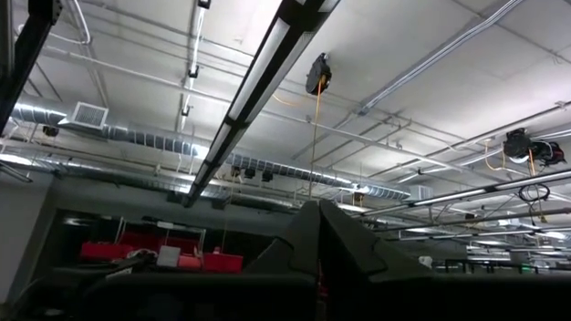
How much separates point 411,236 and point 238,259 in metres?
4.018

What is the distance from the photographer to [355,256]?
0.211 ft

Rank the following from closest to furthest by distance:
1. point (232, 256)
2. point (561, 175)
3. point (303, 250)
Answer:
point (303, 250)
point (232, 256)
point (561, 175)

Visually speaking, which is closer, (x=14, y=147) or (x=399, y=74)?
(x=399, y=74)

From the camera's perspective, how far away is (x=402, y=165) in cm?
434.9

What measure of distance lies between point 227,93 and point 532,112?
3167 mm

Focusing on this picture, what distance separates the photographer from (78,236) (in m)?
4.972

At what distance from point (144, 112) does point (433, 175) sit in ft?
13.791

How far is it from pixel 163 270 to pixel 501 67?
3168mm

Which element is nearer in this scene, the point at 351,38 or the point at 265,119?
the point at 351,38

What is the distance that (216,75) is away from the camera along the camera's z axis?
291.2 cm

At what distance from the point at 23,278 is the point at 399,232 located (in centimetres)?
623.1

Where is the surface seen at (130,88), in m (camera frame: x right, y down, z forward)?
(-1.710, -0.801, 3.254)

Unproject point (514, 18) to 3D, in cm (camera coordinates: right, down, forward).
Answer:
(162.8, -100.7, 206.6)

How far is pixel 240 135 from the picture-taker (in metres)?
2.425

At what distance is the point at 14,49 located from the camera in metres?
0.664

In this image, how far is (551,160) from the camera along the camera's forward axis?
133.30 inches

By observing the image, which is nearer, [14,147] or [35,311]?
[35,311]

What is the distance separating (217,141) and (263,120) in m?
1.053

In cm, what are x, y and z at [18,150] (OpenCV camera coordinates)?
(-401.7, -15.8, 442.1)

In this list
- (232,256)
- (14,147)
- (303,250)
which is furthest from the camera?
(14,147)

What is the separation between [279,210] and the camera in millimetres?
5373

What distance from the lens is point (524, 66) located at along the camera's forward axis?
244.0 cm
